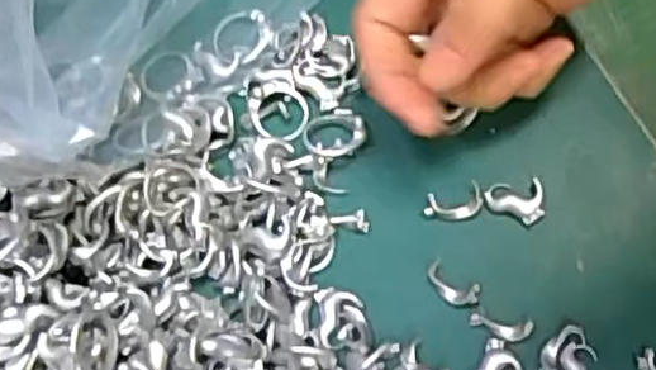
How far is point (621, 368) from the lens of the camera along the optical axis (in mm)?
268

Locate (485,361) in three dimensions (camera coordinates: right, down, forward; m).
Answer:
(0.051, 0.057, 0.272)

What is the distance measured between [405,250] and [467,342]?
1.48 inches

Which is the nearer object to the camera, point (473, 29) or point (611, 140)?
point (473, 29)

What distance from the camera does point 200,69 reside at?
317mm

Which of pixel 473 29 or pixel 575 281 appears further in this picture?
pixel 575 281

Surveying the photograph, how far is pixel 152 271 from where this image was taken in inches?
11.35

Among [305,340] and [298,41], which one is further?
[298,41]

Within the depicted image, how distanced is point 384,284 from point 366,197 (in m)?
0.031

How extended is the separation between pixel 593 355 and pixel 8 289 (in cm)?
17.9

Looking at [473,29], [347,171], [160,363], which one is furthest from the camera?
[347,171]

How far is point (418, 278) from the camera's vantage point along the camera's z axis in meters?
0.286

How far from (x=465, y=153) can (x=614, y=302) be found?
7.2cm

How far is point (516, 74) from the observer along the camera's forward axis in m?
0.259

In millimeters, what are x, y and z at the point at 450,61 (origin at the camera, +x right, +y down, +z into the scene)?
(35, -35, 240)

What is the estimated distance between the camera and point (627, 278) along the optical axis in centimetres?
27.5

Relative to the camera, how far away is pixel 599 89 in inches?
11.65

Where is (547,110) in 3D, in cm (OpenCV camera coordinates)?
(7.8, -2.6, 29.6)

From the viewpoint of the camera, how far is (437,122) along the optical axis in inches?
9.64

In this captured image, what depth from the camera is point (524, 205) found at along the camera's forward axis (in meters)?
0.282

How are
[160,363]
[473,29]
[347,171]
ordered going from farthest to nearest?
1. [347,171]
2. [160,363]
3. [473,29]

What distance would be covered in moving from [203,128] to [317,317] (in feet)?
0.254

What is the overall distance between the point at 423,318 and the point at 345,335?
0.090ft
